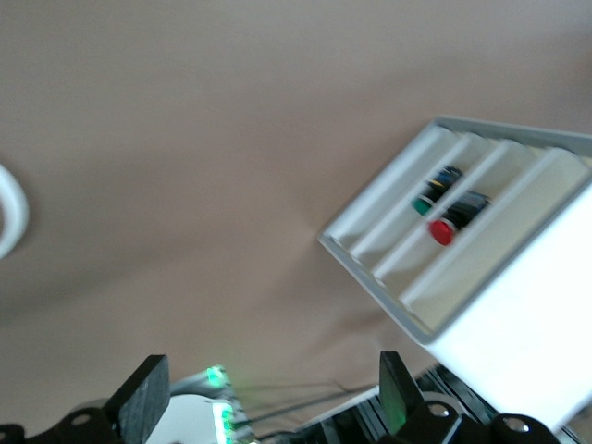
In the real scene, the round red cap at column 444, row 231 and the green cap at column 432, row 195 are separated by 3.0 inches, point to point.
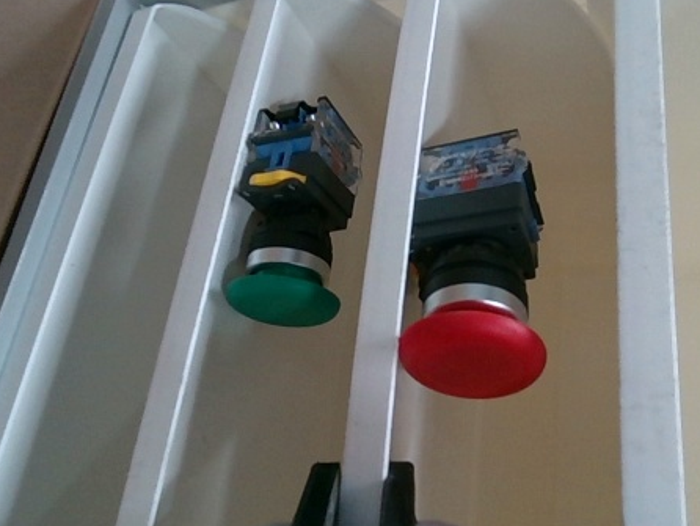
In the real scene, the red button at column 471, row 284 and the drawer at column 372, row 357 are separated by 1.3 inches, point to point.
